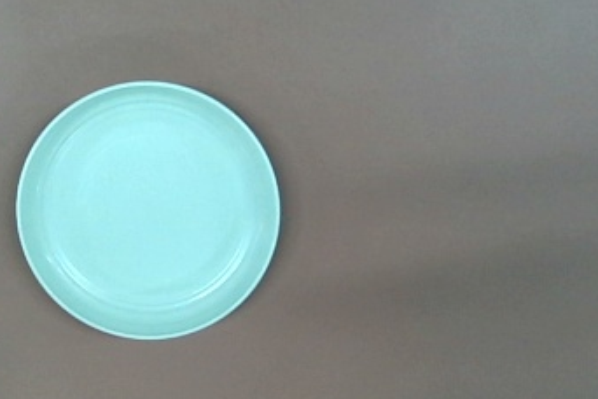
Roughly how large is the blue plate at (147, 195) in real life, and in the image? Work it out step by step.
Actual size ≈ 19.8 cm
Opposite edges: (16, 210), (278, 210)
Size in the image = 278 − 16 = 262 px
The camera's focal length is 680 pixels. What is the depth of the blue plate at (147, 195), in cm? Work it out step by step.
Depth = focal length × actual size ÷ size in the image = 680 × 19.8 ÷ 262 = 51.4 cm
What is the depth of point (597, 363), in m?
0.577
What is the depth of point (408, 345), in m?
0.569
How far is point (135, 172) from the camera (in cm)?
52.3
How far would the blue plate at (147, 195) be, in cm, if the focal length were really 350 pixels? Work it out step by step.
Depth = focal length × actual size ÷ size in the image = 350 × 19.8 ÷ 262 = 26.5 cm
